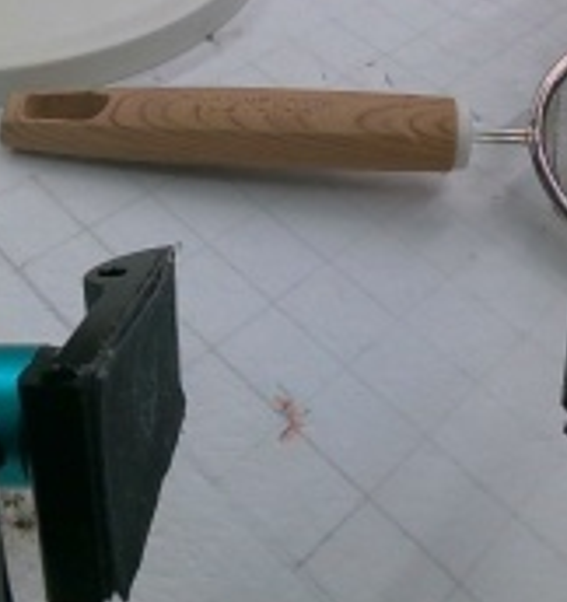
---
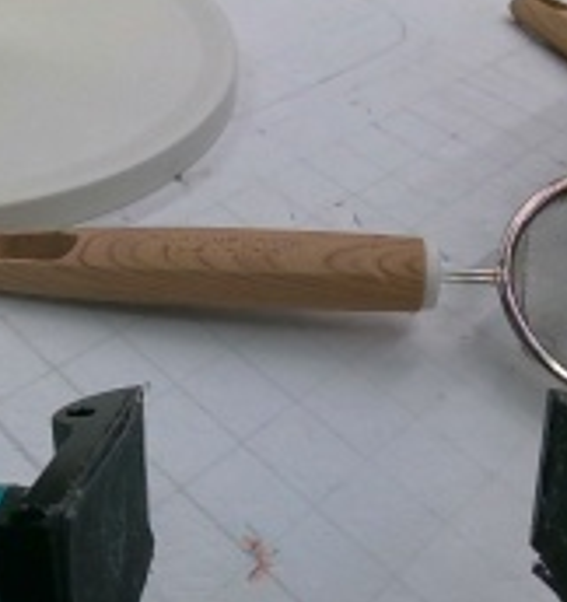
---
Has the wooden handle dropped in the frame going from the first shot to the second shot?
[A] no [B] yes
B
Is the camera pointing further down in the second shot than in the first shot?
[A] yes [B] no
B
